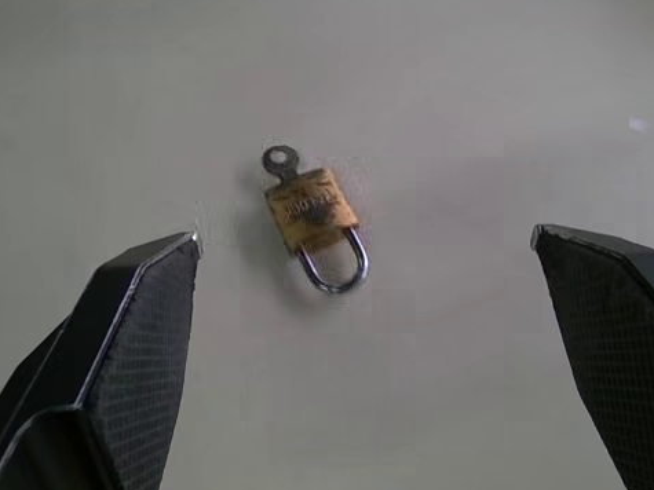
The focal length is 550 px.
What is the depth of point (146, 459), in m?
0.071
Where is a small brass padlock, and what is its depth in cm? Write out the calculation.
Location: (314, 215)
Edge pixels: (283, 233), (346, 199)
Span in pixels = √((346 - 283)² + (233 - 199)²) = 72 px
True span ≈ 2.3 cm
Distance from the camera = focal length · true span / span in pixels = 550 · 2.3 / 72 = 17.6 cm
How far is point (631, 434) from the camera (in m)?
0.072
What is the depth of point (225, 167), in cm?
18.0
